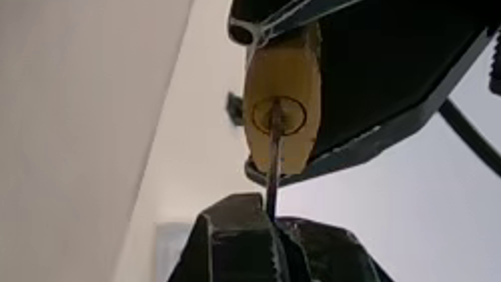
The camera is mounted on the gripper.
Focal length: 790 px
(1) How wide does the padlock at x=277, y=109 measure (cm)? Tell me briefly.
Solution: Side to side, the width of the padlock at x=277, y=109 is about 1.0 cm.
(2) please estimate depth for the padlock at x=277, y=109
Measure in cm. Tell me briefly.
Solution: The z-distance from the camera to the padlock at x=277, y=109 is 10.3 cm.
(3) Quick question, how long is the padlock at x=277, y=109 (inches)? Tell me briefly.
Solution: At its longest, the padlock at x=277, y=109 measures roughly 0.7 in.
